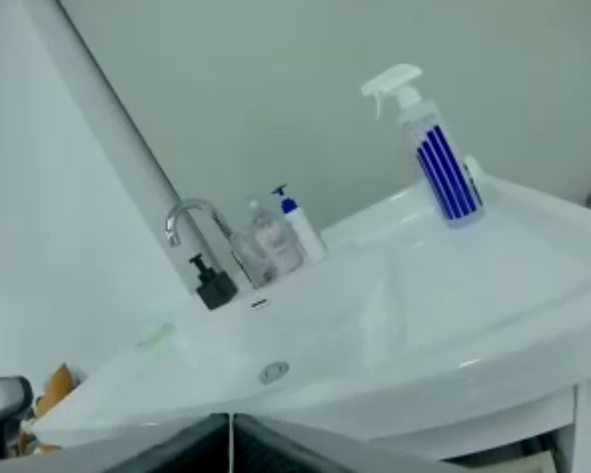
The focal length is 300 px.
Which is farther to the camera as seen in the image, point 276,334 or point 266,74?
point 266,74

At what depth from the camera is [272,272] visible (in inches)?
26.33

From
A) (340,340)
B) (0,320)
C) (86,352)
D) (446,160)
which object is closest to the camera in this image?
(446,160)

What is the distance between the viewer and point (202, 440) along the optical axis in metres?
0.080

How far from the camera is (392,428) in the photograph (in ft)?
0.635

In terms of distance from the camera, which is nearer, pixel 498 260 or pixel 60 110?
pixel 498 260

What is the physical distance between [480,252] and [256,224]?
1.440 feet

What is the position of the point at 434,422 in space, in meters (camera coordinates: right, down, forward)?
(0.101, 0.125, 0.184)

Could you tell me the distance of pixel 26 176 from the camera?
34.92 inches

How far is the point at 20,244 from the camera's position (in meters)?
1.014

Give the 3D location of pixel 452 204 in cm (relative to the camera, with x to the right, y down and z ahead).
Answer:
(22.8, -4.8, 43.1)

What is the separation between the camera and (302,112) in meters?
0.801

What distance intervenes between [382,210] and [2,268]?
5.856ft

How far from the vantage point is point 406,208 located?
616 mm

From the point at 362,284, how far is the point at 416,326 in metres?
0.277

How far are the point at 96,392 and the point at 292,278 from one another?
0.526 meters

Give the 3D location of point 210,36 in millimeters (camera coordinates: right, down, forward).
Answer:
(-223, -590, 781)

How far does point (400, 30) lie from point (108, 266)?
1111 mm

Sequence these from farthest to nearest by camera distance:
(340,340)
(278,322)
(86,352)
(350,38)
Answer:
(86,352) → (350,38) → (278,322) → (340,340)

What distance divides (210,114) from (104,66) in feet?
1.587

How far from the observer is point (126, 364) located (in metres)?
0.669

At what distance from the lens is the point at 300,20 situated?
0.729m

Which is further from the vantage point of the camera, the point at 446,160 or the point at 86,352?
the point at 86,352
